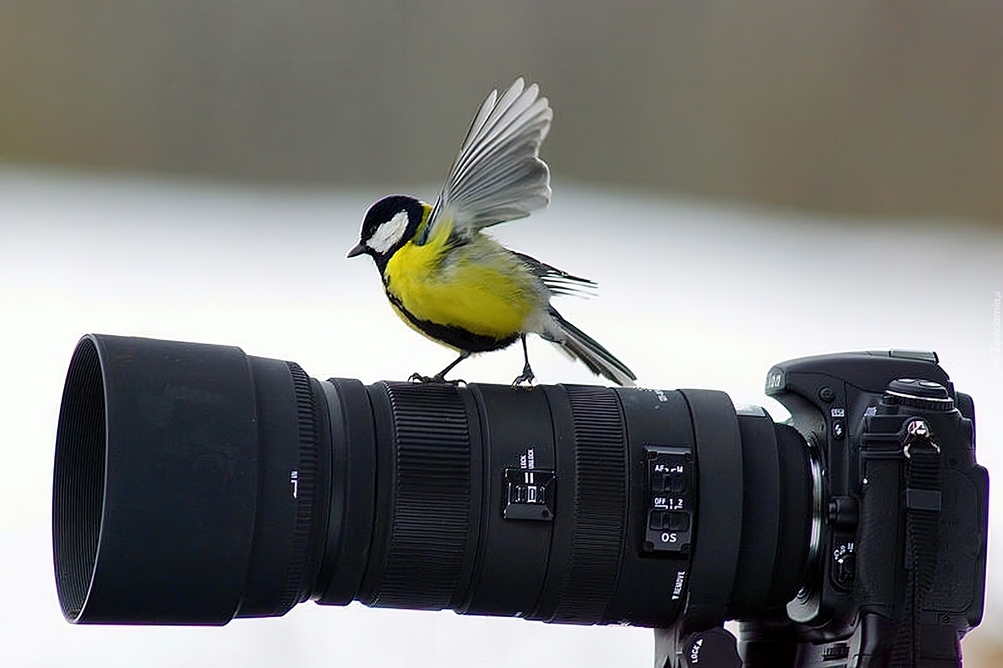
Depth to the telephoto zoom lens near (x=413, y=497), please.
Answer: 861 millimeters.
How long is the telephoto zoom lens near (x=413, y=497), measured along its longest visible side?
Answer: 290 millimeters.
